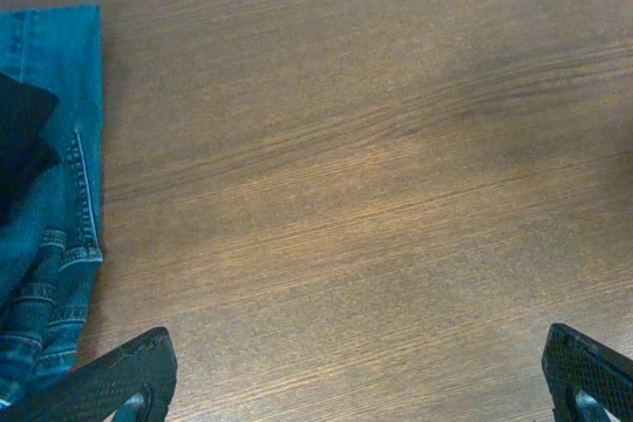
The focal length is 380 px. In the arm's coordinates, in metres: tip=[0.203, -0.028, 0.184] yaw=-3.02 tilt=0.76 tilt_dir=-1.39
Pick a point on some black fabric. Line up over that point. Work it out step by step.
Black fabric: pixel (21, 104)
Spot straight below the gripper: (374, 337)
Offset right in the image ≈ -0.258 m
Offset up in the image ≈ 0.161 m
Image right, in the arm's axes = (cos(yaw), sin(yaw)) = (cos(-3.02), sin(-3.02)) = (-0.993, -0.121)
Image up, in the arm's axes = (-sin(yaw), cos(yaw)) = (0.121, -0.993)
Move = offset right × image right + offset up × image up = -0.258 × (-0.993, -0.121) + 0.161 × (0.121, -0.993) = (0.276, -0.129) m
New position = tip + move = (0.203, -0.028) + (0.276, -0.129) = (0.479, -0.157) m
Distance to move = √(0.276² + (-0.129)²) = 0.305 m
Lined up already (within 0.02 m)? 0.305 ≥ 0.02, so no
